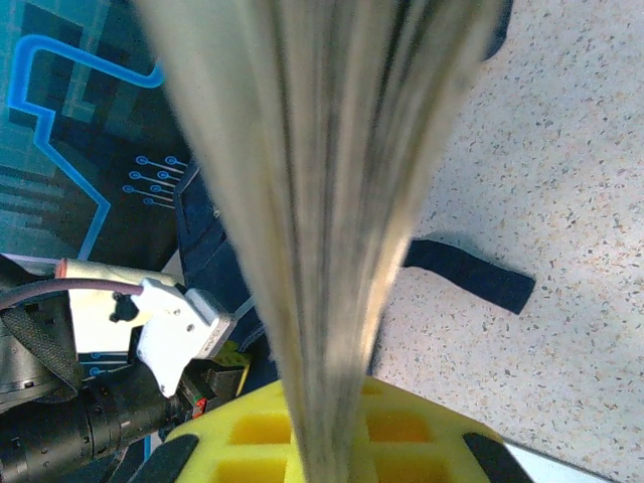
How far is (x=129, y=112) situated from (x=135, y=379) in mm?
390

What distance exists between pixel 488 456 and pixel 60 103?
2.016 ft

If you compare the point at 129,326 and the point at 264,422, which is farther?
the point at 129,326

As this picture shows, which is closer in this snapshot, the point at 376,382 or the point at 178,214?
the point at 376,382

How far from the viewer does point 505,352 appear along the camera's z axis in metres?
0.254

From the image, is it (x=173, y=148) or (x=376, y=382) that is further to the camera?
(x=173, y=148)

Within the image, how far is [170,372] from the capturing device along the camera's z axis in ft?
0.984

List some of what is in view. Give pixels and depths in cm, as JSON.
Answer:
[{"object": "bag", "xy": [206, 247], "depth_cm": 48.8}, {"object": "strap", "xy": [467, 274], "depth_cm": 27.5}]

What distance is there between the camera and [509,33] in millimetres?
289

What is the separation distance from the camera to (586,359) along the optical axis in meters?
0.219

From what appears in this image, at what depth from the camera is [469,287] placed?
0.900 ft

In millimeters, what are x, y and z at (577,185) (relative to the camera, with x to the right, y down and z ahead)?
(154, -36, 237)

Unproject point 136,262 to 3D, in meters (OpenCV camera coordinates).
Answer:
(-0.399, 0.035, 0.837)

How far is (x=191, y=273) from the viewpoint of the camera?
0.509 m

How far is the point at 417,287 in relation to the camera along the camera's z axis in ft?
1.042

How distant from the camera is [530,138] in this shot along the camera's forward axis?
264mm

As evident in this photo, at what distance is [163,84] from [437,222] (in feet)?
1.335

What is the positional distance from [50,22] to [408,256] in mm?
456
